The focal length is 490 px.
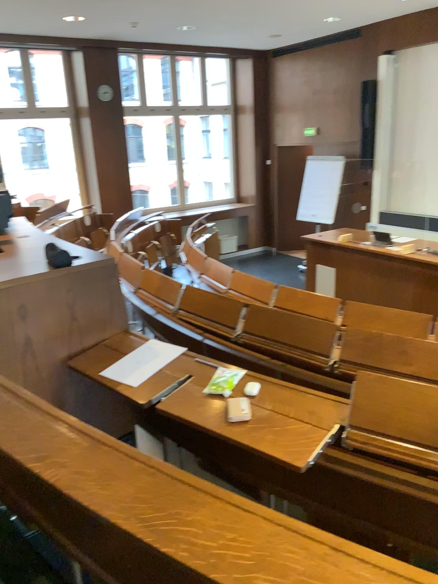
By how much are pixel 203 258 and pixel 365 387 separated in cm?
334

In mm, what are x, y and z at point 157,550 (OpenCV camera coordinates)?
(-97, 422, 776)

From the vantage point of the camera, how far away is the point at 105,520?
115 centimetres

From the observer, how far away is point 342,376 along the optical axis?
2.33 m

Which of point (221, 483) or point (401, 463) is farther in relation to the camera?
point (221, 483)

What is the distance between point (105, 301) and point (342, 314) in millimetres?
1523

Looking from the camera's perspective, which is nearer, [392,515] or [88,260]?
[392,515]

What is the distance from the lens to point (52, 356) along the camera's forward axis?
206 centimetres

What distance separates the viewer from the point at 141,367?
193cm

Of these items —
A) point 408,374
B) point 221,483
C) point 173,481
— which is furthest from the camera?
point 221,483

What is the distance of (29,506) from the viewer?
5.15 ft

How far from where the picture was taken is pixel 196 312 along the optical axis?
9.73 feet

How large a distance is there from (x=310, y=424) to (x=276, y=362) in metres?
1.16

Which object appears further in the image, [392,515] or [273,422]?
[392,515]

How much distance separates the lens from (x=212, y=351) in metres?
3.06

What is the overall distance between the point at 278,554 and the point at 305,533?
2.4 inches

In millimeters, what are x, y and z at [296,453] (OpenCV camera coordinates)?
(218, 467, 1348)

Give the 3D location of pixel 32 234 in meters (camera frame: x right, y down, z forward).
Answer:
(-1.04, -0.28, 2.72)

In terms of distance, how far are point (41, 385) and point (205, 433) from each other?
2.79 feet

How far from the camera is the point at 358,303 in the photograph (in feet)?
10.5

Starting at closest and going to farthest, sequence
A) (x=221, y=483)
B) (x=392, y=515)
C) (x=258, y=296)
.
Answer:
1. (x=392, y=515)
2. (x=221, y=483)
3. (x=258, y=296)

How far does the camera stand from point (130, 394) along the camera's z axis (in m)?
1.77

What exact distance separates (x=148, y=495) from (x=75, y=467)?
0.58ft
